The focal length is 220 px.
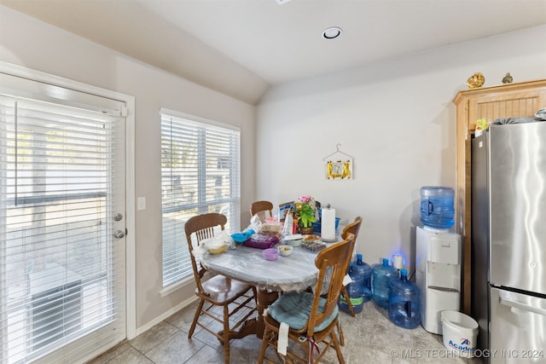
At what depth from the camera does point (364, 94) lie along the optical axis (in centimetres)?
266

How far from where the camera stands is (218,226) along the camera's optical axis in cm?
226

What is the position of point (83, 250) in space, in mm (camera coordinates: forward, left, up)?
(1686, 1474, -530)

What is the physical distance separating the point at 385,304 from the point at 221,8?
128 inches

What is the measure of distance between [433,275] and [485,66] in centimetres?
208

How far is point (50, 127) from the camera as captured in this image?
4.95 ft

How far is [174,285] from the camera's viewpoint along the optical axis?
90.8 inches

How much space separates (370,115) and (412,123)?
454mm

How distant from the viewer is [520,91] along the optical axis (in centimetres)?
181

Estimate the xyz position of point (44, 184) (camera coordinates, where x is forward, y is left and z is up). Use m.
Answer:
(1.49, 1.56, -0.02)

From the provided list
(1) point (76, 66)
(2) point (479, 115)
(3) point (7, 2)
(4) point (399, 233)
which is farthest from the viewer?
(4) point (399, 233)

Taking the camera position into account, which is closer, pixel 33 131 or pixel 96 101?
pixel 33 131

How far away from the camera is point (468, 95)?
196 cm

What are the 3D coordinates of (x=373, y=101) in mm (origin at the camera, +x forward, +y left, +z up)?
(2619, -1209, 978)

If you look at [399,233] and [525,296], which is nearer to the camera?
[525,296]

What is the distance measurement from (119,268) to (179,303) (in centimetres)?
81

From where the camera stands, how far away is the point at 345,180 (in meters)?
2.80

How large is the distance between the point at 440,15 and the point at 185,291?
3593 mm

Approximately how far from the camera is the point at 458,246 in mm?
1931

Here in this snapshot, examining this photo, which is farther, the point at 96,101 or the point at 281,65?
the point at 281,65

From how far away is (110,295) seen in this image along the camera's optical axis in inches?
72.4

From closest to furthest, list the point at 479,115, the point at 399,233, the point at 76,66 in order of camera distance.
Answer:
the point at 76,66 < the point at 479,115 < the point at 399,233

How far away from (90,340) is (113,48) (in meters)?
2.37
